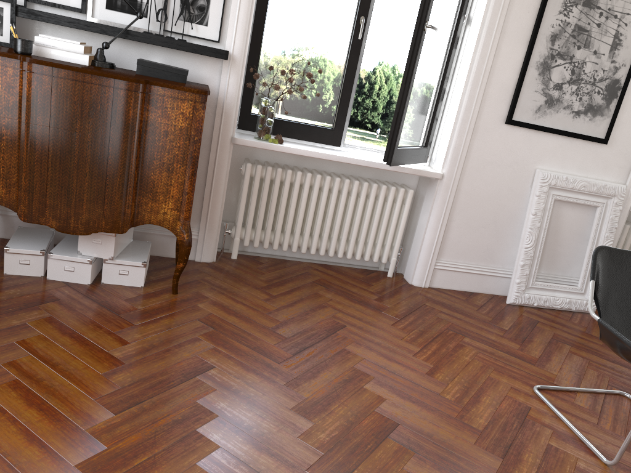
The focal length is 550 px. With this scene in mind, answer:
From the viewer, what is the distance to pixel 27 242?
3.17 meters

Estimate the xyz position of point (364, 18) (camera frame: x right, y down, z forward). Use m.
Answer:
(0.34, -1.60, 3.80)

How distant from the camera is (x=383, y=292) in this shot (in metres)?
4.01

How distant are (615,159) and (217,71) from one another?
10.2 feet

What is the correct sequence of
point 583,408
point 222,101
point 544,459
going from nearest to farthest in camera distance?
point 544,459 → point 583,408 → point 222,101

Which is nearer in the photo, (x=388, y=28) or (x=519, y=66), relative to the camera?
(x=519, y=66)

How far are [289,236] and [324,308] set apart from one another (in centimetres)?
78

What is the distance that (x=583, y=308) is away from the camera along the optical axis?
445 centimetres

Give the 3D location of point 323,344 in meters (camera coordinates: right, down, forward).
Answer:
(0.04, 0.54, 3.05)

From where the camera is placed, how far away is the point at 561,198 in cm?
424

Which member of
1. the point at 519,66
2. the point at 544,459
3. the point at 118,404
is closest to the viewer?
the point at 118,404

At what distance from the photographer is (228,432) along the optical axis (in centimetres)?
218

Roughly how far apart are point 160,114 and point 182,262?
847 millimetres

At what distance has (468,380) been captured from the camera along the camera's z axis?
2.99 meters

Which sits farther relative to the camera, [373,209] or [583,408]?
[373,209]

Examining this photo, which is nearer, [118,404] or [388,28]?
[118,404]

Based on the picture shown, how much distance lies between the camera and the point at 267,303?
342cm

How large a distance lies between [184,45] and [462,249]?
2.50 metres

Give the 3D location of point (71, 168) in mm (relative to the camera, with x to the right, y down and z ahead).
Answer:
(-1274, -417, 2848)

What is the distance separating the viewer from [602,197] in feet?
14.2

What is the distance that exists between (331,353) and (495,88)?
2.28m

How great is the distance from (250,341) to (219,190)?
1.24 meters

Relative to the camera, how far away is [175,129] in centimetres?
294
